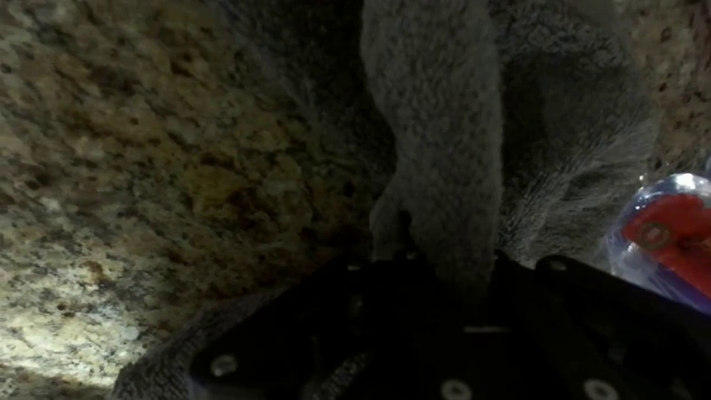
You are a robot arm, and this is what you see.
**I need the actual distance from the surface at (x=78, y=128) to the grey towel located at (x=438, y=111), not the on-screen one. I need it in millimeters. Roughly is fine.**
147 mm

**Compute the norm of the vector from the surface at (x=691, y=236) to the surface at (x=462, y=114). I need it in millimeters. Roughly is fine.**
181 mm

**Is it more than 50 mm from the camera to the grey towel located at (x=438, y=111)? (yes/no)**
yes

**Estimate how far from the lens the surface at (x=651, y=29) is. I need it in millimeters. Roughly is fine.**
207 mm

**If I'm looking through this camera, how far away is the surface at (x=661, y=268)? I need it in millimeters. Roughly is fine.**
220 mm

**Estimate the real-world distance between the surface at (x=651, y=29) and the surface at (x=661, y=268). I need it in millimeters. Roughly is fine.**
125 mm

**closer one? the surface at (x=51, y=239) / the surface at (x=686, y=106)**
the surface at (x=51, y=239)

